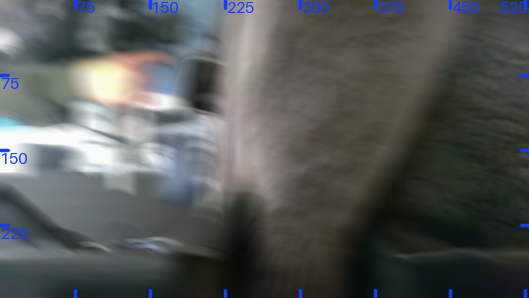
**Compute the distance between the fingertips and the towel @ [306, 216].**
Around 3.3 cm.

